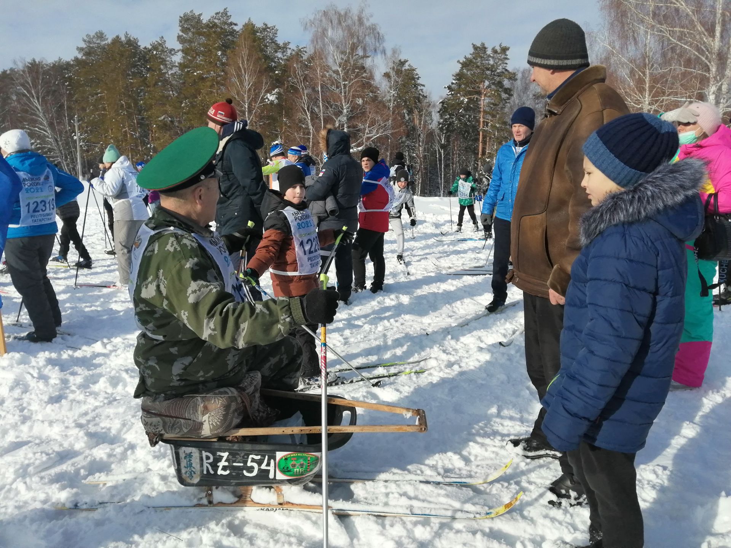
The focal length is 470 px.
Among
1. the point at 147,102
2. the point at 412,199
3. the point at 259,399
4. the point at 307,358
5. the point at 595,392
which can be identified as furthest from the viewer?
the point at 147,102

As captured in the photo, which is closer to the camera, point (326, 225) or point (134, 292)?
point (134, 292)

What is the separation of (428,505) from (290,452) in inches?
30.1

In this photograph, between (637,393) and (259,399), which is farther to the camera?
(259,399)

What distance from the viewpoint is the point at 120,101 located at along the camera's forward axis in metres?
37.8

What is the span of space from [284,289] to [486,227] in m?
7.34

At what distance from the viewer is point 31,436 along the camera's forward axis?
319 centimetres

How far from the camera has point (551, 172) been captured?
7.29 ft

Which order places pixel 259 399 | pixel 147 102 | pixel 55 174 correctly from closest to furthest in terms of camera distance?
pixel 259 399 → pixel 55 174 → pixel 147 102

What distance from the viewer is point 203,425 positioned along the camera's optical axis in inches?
88.0

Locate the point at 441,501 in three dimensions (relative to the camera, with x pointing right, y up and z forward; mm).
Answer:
(393, -1176, 2445)

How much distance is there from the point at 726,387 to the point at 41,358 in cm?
581

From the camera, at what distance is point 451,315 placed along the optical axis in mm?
5953

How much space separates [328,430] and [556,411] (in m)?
1.03

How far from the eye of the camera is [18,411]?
350 cm

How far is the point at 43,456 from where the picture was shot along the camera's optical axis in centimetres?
288

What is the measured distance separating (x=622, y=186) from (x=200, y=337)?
177 cm

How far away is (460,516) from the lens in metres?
2.30

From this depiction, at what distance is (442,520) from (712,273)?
3049 millimetres

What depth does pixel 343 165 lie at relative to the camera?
18.6 feet

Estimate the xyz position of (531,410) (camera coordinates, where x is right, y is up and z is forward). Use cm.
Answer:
(122, -100, 348)

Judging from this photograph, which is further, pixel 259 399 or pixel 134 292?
pixel 259 399

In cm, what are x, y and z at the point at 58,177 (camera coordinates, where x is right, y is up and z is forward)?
(-347, 110, 535)
